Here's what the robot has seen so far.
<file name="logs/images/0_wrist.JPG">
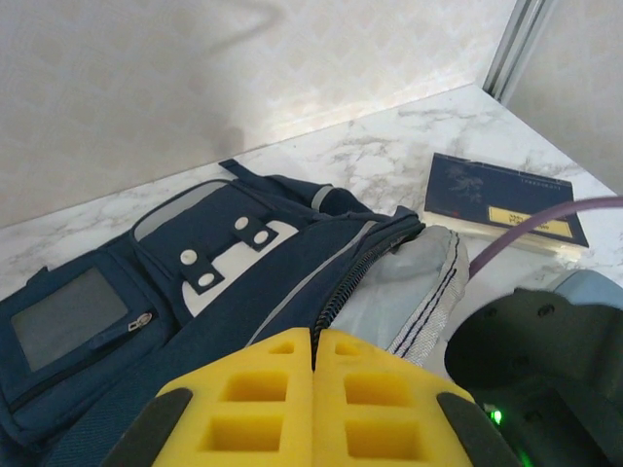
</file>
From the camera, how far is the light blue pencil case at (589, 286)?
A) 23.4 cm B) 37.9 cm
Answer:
B)
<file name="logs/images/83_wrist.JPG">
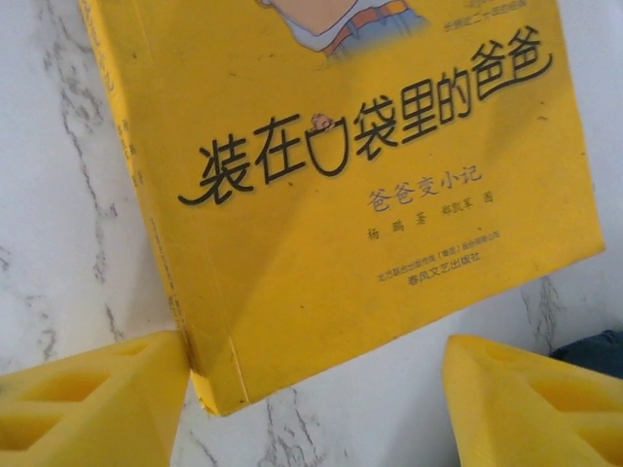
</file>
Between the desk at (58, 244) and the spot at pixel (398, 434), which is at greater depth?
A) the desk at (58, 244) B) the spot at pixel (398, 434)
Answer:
B)
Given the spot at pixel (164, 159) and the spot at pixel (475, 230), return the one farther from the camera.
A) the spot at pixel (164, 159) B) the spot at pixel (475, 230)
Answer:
B)
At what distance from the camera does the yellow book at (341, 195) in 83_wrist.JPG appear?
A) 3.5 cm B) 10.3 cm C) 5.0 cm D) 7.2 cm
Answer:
B)
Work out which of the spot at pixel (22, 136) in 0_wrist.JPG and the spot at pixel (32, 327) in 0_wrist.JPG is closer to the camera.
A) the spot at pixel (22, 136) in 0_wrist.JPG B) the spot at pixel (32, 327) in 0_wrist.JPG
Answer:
B)
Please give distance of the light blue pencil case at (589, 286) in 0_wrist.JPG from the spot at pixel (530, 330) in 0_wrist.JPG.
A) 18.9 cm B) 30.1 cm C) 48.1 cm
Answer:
B)
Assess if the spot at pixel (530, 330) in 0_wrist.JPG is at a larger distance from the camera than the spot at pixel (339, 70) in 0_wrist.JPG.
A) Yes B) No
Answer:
B)
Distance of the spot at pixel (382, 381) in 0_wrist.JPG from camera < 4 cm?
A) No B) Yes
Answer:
A)
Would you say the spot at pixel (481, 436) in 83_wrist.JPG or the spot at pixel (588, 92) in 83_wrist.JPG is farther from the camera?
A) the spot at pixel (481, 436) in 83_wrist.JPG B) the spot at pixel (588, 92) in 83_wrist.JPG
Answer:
B)
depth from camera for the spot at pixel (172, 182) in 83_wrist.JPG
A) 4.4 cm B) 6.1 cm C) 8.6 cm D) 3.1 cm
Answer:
C)
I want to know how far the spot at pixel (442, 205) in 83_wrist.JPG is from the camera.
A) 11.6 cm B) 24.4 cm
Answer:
A)
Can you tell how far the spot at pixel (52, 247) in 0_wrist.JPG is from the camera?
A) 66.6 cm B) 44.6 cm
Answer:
B)
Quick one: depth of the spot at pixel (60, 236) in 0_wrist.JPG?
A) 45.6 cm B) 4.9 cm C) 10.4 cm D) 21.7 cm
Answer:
A)
